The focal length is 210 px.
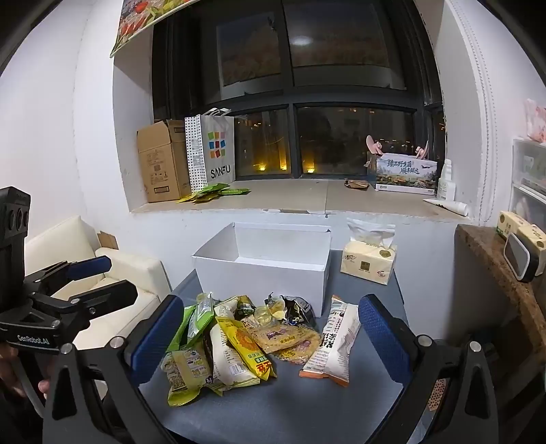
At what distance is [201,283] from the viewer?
468mm

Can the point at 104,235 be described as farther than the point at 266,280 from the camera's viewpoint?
Yes

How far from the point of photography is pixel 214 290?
46.1 centimetres

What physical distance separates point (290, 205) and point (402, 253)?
40.5 centimetres

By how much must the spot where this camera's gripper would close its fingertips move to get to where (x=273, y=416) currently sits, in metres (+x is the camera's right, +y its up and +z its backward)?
(0.006, -0.223, -0.091)

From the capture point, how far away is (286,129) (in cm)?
103.7

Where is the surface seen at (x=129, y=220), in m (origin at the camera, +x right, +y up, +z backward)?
(-0.710, 0.079, -0.896)

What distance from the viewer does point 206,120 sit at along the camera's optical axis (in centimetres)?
87.2

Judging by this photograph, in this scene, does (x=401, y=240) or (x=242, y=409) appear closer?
(x=242, y=409)

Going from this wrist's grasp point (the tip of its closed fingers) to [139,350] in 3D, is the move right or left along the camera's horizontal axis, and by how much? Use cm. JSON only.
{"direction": "left", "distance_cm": 5.3}

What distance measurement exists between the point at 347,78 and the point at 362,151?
42.4cm

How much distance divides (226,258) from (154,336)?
1.685 ft

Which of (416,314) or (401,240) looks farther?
(416,314)

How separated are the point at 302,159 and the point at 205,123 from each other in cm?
54.8

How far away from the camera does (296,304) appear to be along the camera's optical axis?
0.343 meters

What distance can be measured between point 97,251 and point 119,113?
872mm

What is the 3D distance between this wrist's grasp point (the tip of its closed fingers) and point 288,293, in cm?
27.9

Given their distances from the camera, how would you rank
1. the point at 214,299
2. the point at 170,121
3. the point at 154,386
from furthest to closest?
the point at 170,121 > the point at 214,299 > the point at 154,386

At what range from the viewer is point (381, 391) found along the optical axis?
0.225 metres

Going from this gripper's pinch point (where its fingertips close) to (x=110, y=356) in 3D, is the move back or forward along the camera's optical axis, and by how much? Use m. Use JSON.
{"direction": "back", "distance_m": 0.076}

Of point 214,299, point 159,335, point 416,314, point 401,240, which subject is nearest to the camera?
point 159,335

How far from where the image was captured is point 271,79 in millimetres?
971

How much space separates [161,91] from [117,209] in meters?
0.775

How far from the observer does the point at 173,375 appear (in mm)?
243

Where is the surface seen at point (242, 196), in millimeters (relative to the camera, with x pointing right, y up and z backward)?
(-107, 164, -851)

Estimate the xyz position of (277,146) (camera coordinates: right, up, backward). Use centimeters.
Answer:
(4.7, 50.1, -109.6)

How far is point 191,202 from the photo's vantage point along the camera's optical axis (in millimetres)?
844
